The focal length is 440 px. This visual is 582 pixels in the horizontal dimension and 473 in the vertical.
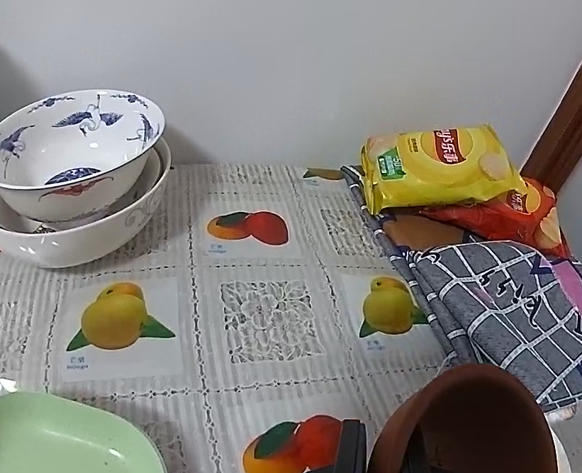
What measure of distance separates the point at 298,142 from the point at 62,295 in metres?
0.338

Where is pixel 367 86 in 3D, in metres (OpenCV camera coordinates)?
(0.088, -0.192, 0.523)

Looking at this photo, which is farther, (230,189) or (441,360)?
(230,189)

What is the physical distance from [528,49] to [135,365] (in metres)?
0.615

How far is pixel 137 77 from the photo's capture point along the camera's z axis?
44.2cm

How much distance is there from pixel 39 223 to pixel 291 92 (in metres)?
0.314

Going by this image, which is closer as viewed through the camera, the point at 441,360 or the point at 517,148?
the point at 441,360

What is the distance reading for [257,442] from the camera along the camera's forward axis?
0.907 feet

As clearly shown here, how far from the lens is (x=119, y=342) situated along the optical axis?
313 millimetres

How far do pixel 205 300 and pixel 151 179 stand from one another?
0.123 m

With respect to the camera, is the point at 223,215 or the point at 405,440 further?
the point at 223,215

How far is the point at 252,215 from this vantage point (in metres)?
0.462

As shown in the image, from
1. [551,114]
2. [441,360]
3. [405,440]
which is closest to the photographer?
[405,440]

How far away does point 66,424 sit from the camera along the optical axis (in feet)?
0.780

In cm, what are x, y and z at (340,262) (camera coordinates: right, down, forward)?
(4.9, 2.6, 43.4)

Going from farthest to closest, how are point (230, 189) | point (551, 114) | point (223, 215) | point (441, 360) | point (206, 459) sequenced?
1. point (551, 114)
2. point (230, 189)
3. point (223, 215)
4. point (441, 360)
5. point (206, 459)

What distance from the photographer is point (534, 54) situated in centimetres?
52.5

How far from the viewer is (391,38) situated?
19.05 inches

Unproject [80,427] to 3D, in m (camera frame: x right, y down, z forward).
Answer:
(-0.142, 0.112, 0.239)

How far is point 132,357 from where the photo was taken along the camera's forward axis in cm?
30.7

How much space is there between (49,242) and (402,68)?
43.8cm

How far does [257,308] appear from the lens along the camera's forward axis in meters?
0.366

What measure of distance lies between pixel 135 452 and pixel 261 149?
39.4cm
